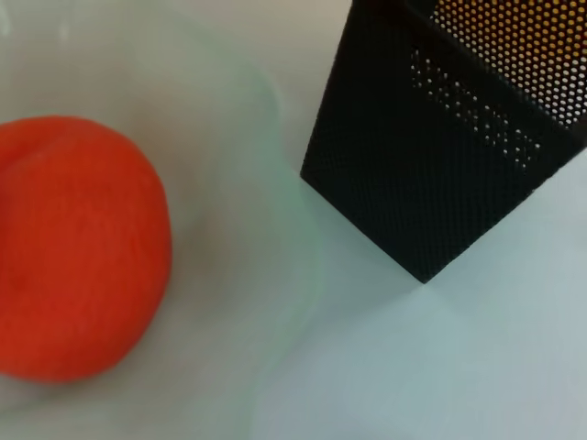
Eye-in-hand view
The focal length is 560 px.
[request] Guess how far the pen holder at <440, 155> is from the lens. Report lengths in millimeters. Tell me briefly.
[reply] The distance from the camera to the pen holder at <440, 155> is 170 millimeters.
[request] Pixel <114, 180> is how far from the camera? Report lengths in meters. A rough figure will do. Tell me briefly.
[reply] Relative to the camera, pixel <114, 180> sits at a depth of 0.17 meters.
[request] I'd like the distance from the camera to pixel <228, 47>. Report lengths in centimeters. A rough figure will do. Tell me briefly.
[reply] Pixel <228, 47> has a depth from the camera of 27 centimeters.
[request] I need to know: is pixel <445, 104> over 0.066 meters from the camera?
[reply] yes
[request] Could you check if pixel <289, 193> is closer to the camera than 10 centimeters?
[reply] no
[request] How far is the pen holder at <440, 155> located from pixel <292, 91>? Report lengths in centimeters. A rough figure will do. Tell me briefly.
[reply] The straight-line distance between the pen holder at <440, 155> and pixel <292, 91> is 11 centimeters.
